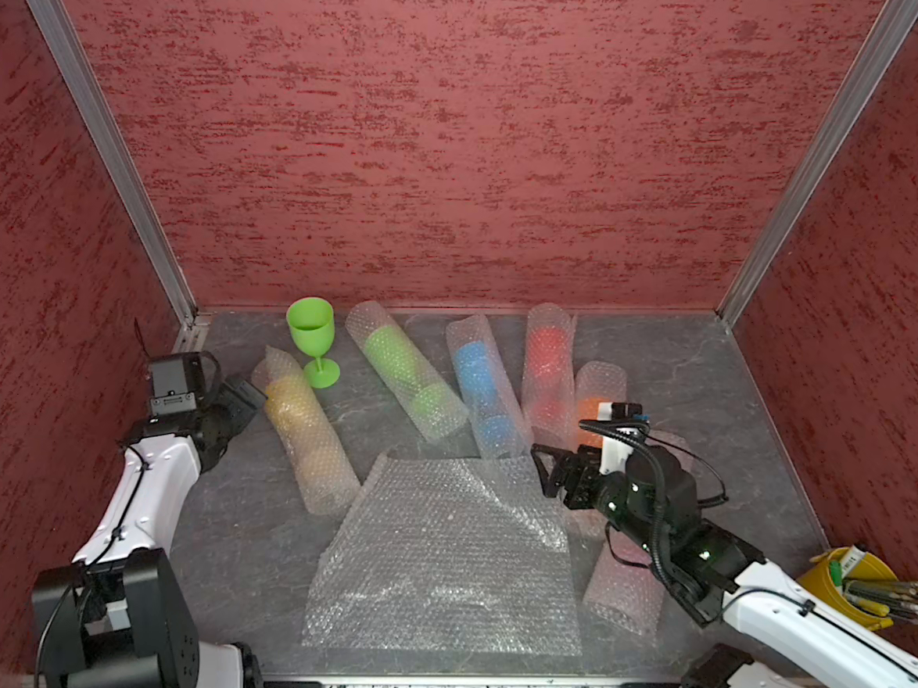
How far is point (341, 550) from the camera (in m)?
0.895
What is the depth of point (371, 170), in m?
0.993
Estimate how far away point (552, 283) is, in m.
1.200
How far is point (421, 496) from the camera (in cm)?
95.3
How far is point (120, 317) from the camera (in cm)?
101.5
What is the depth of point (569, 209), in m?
1.056
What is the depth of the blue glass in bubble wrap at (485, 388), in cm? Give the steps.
Endpoints: (458, 398), (512, 378)
True span ≈ 10.4 cm
Span in pixels = √((512 - 458)² + (398 - 378)²) = 58 px
Focal length ≈ 570 px
Depth = focal length × true span / span in pixels = 570 × 10.4 / 58 = 102.2 cm
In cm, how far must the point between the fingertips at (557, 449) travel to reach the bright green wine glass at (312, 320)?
50.8
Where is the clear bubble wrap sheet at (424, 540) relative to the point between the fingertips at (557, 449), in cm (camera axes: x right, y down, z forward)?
-19.2, 16.1, 10.0
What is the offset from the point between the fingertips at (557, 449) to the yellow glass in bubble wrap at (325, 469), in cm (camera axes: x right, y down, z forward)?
-34.8, 4.6, 9.1
